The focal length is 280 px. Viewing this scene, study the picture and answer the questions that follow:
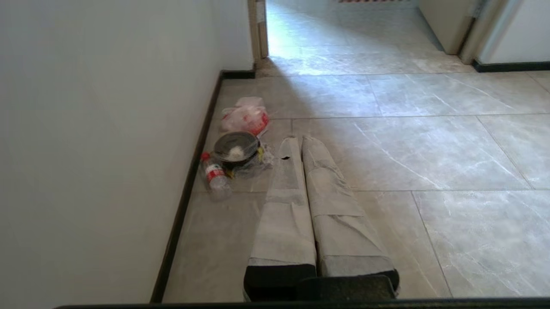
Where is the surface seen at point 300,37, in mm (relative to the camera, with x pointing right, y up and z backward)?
(171, 820, -1886)

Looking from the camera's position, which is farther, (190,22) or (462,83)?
(462,83)

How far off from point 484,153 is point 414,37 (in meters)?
1.07

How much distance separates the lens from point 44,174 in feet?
1.32

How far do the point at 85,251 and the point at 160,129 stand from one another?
0.38 metres

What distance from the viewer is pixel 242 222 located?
904mm

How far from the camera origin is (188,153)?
39.56 inches

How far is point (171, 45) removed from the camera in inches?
33.52

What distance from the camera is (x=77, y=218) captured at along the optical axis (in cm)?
46.7

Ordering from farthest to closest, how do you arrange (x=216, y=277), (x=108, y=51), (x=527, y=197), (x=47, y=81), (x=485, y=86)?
(x=485, y=86), (x=527, y=197), (x=216, y=277), (x=108, y=51), (x=47, y=81)

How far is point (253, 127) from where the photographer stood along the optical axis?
1121mm

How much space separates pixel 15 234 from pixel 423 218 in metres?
0.96

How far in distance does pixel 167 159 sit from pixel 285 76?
36.04 inches

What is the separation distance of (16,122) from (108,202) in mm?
230

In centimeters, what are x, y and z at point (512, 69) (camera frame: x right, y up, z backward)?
(125.0, 47.4, -146.9)

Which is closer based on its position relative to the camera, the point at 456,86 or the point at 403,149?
the point at 403,149

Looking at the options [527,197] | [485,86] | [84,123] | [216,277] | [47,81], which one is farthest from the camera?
[485,86]

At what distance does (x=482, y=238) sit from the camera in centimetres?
83.1

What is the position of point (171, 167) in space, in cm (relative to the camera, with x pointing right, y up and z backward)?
(-31.3, -2.6, -84.9)

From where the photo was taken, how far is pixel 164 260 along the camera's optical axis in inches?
30.99

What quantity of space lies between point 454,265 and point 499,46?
121.6 cm

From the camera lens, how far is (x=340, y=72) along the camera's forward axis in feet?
5.03

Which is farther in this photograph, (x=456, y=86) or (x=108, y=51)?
(x=456, y=86)
